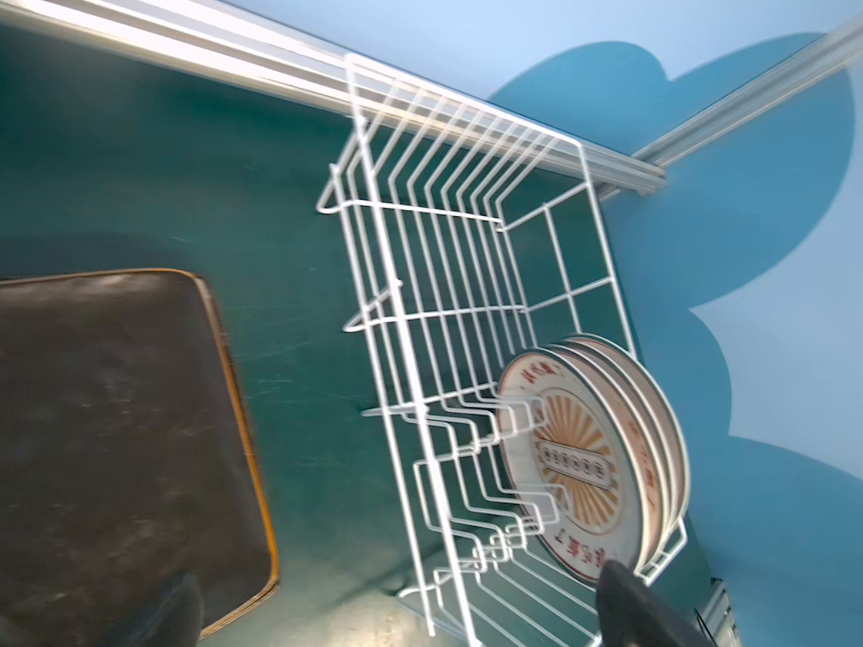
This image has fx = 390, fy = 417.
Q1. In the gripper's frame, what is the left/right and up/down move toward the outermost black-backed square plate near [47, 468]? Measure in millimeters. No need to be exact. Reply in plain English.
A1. The in-plane displacement from the gripper axis to the outermost black-backed square plate near [47, 468] amounts to 177 millimeters left and 51 millimeters down.

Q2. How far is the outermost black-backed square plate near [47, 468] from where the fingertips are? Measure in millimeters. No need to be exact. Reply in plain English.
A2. The distance separating the outermost black-backed square plate near [47, 468] from the fingertips is 209 millimeters.

